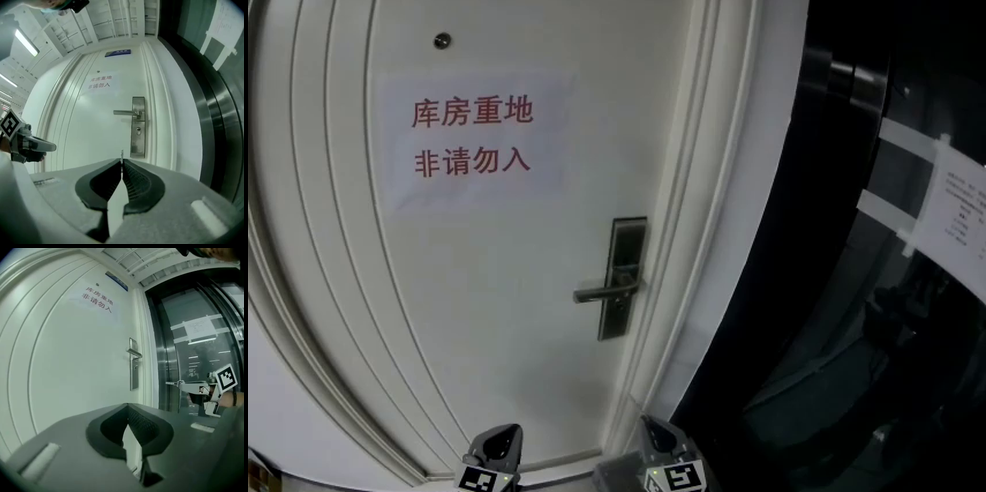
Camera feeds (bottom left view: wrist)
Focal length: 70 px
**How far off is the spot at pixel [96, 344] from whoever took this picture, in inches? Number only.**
11.4

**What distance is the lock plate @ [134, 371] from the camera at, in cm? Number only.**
43.1

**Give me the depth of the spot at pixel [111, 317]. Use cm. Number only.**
35.3

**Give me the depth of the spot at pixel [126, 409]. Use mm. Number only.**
97

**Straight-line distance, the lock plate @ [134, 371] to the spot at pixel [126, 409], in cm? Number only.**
34.5

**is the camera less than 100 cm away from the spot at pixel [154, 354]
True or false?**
true

